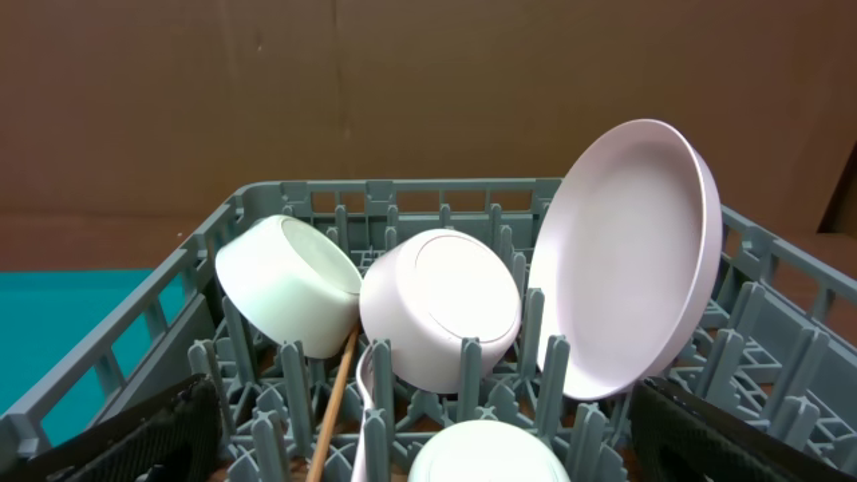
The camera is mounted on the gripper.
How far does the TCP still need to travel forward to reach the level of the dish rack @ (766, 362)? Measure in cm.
19.9cm.
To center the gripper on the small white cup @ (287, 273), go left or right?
Left.
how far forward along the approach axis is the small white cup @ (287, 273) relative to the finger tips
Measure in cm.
17.8cm.
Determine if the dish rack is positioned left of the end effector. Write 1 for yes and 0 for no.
0
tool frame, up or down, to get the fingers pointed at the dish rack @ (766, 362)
Down.
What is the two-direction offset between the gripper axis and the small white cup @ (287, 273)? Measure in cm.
Left: 9.1cm, down: 6.8cm.
